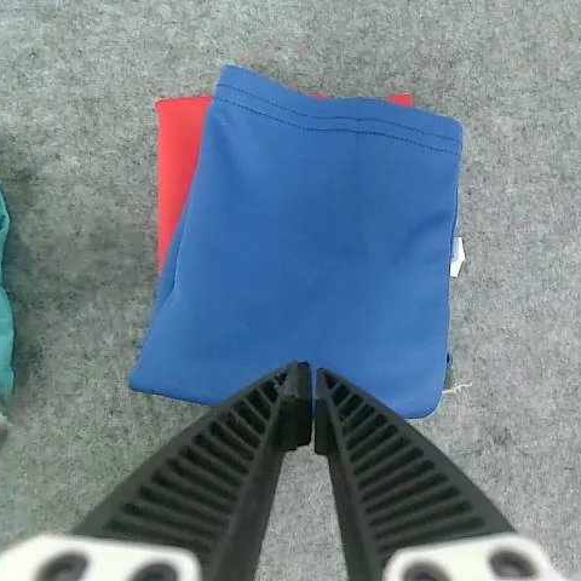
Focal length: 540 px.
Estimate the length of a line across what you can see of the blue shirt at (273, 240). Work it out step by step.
Actual size ≈ 17.9 cm
Opposite edges: (161, 229), (463, 260)
Size in pixels = sqrt((463 - 161)^2 + (260 - 229)^2) = 304 px
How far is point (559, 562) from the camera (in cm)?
36.0
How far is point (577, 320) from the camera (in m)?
0.387
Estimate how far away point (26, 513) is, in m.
0.278
